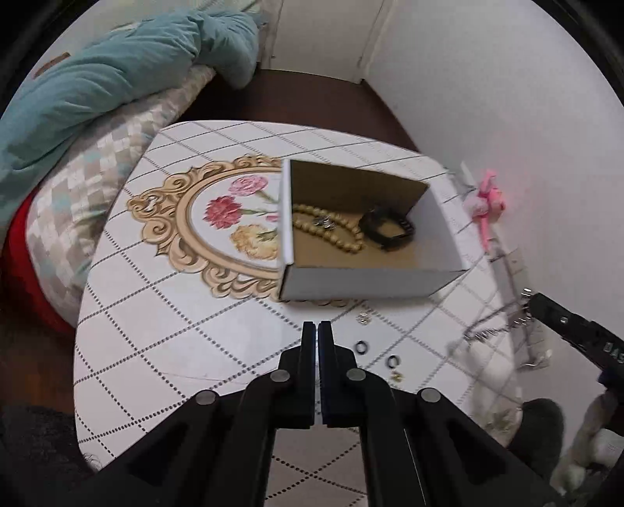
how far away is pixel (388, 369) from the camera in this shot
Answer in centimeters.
Approx. 21.4 centimeters.
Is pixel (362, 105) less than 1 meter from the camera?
No.
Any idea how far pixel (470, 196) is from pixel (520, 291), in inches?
Approx. 15.5 inches.
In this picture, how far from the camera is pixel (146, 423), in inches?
Approx. 5.3 inches.
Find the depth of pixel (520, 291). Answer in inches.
Approx. 24.3 inches.
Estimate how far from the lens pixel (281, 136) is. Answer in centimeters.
Approx. 34.6 centimeters.
